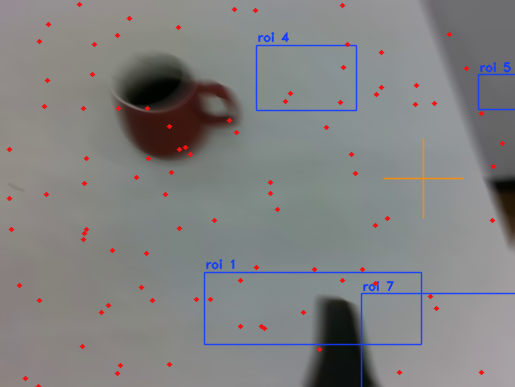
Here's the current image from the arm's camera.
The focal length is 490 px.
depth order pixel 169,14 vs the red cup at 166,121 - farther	pixel 169,14
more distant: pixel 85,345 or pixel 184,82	pixel 184,82
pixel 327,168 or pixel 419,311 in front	pixel 419,311
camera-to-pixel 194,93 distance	51 cm
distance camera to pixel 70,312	48 cm
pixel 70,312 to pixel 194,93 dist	25 cm
